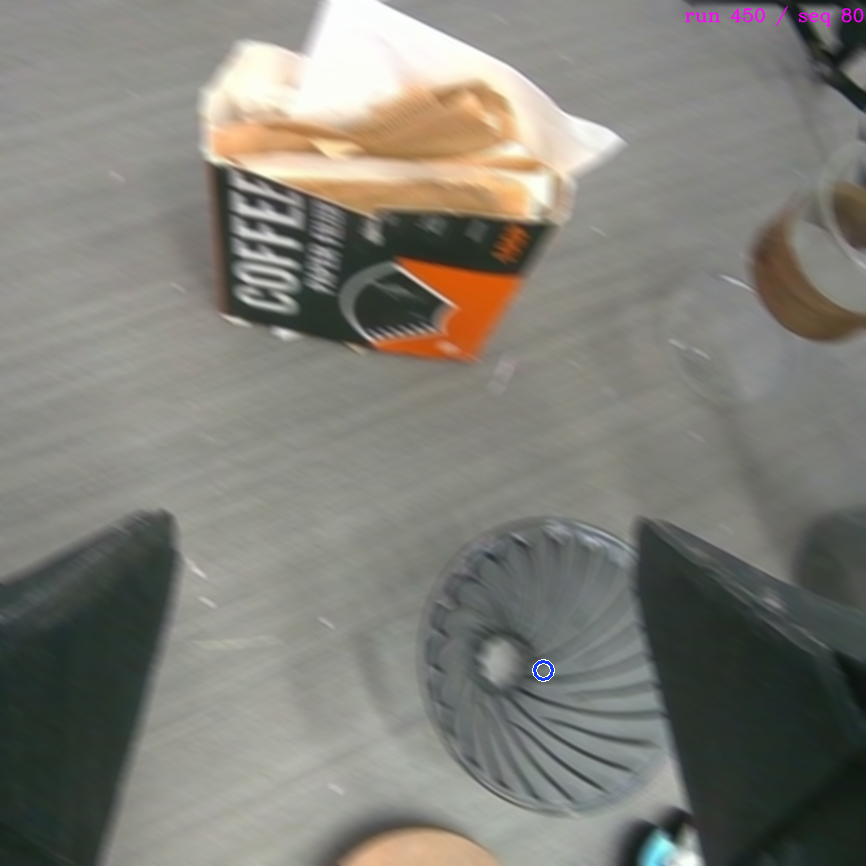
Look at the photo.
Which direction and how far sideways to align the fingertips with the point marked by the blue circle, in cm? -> right: 6.2 centimetres
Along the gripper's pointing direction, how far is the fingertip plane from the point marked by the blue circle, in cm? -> 6.6 centimetres
